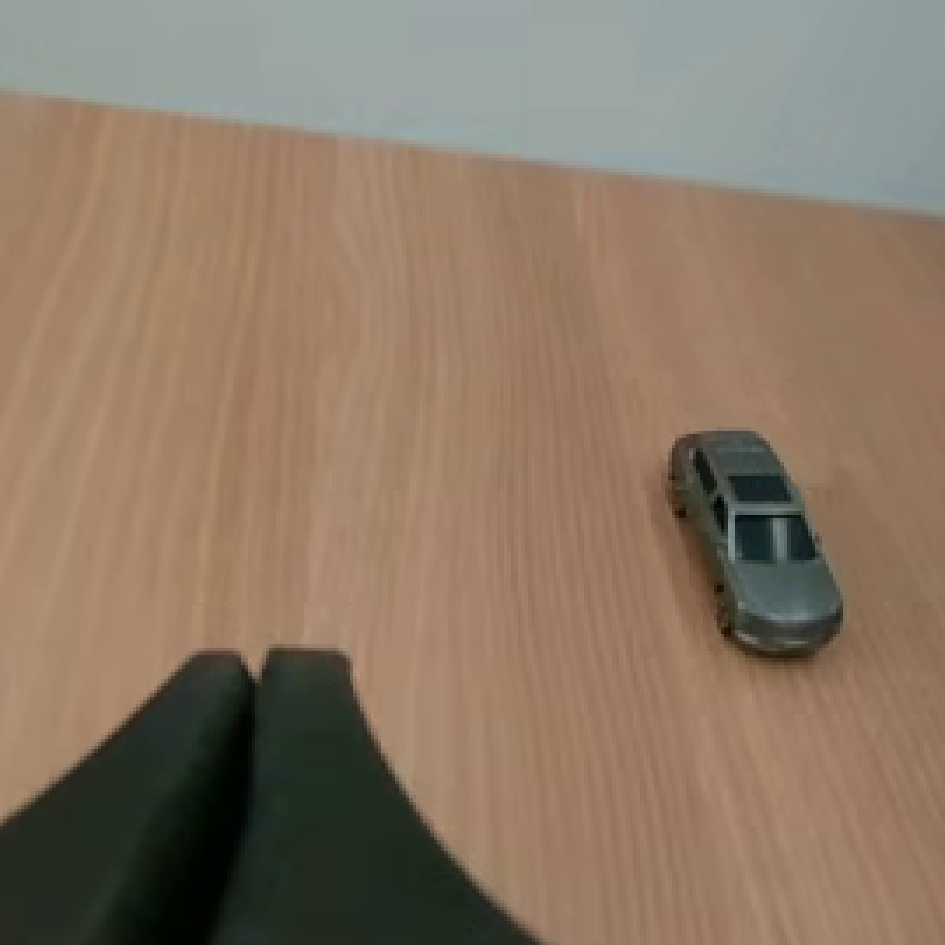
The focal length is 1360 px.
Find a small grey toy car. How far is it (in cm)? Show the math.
Position in the image: (778, 600)
Edge pixels: (710, 559), (810, 519)
Apparent span = sqrt((810 - 710)^2 + (559 - 519)^2) = 108 px
Actual span: about 2.6 cm
Depth = focal length * actual span / apparent span = 1360 * 2.6 / 108 = 32.7 cm
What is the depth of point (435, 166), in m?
0.481
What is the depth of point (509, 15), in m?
0.467
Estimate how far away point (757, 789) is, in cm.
27.9
